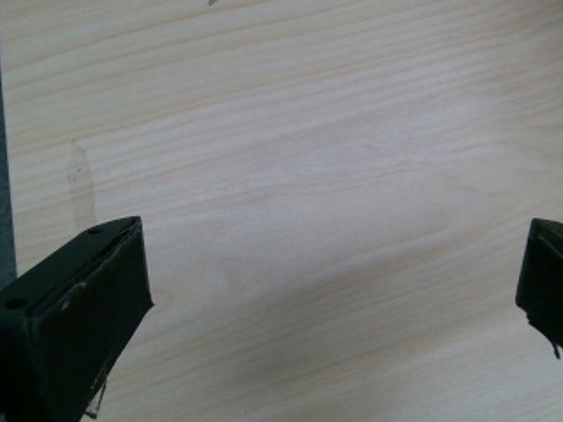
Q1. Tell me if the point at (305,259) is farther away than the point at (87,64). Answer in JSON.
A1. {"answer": false}

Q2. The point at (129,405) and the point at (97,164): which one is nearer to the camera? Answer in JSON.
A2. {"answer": "point at (129,405)"}

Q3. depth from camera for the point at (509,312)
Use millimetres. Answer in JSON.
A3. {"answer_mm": 142}

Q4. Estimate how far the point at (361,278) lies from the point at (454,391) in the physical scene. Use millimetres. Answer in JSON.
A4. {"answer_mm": 52}

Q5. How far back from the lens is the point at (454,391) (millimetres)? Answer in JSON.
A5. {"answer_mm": 135}

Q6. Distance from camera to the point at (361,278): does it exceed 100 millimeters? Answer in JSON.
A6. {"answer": true}

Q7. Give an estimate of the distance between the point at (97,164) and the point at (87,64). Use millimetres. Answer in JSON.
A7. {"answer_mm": 56}

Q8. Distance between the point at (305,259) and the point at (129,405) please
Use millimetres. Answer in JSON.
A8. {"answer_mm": 84}

